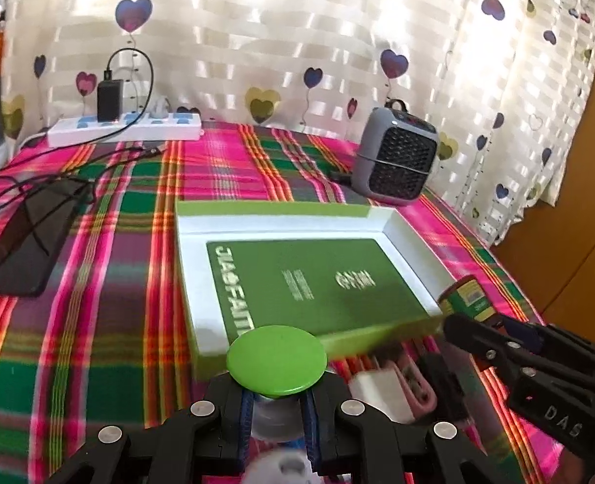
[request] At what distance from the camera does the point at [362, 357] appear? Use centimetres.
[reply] 21 cm
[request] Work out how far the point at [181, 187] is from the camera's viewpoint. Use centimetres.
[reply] 32 cm
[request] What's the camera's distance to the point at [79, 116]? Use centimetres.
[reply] 42 cm
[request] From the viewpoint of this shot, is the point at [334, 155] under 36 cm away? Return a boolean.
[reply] false
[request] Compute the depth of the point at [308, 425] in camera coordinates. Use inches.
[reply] 3 in
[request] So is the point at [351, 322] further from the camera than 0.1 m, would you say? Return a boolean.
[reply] true
